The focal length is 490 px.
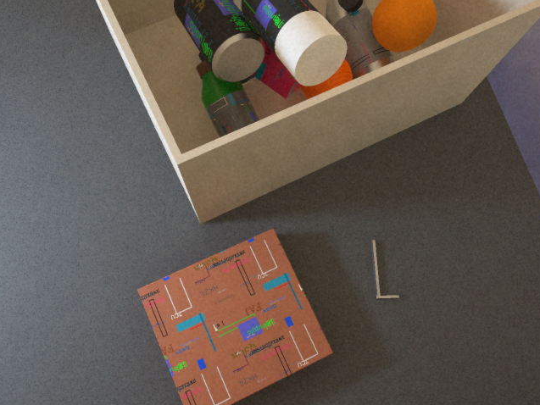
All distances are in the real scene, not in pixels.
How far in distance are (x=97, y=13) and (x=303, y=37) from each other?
1.254ft

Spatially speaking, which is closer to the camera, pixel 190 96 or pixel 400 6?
pixel 400 6

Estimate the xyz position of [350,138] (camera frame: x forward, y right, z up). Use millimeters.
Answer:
(585, 96, 77)

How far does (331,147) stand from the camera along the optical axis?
0.579 metres

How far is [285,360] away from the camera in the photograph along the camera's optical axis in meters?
0.547

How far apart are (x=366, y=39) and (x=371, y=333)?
0.368m

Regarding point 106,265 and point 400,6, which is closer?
point 400,6

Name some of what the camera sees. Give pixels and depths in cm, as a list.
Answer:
- hex key (376,276): 60.9 cm
- can (222,36): 52.1 cm
- box (234,323): 55.6 cm

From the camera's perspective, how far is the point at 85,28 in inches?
27.17

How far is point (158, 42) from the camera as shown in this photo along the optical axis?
0.686 meters

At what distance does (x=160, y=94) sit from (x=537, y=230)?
0.532m

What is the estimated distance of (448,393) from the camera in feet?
1.907

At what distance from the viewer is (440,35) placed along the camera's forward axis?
654 mm

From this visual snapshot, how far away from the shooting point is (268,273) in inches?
22.54

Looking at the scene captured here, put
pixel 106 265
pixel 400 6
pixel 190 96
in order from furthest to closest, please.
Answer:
pixel 190 96 > pixel 106 265 > pixel 400 6

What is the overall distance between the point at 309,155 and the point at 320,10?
0.268 metres

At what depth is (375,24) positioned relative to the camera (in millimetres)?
592

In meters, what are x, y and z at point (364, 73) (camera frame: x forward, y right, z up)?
(0.625, 0.121, 0.165)
